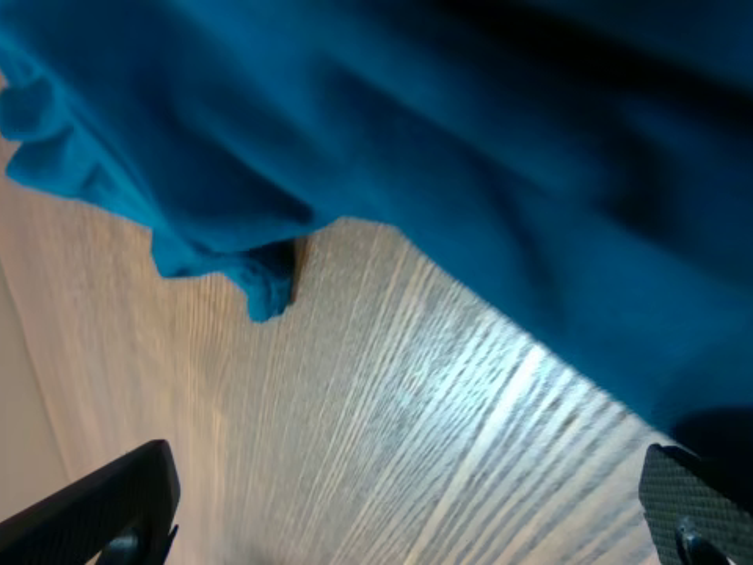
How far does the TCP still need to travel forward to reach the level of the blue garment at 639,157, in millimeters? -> 17 mm.
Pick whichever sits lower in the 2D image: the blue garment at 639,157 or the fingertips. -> The fingertips.
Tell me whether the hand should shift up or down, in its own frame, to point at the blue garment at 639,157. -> Up.
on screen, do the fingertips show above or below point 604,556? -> Above.
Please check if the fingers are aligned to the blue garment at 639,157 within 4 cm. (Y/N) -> N.
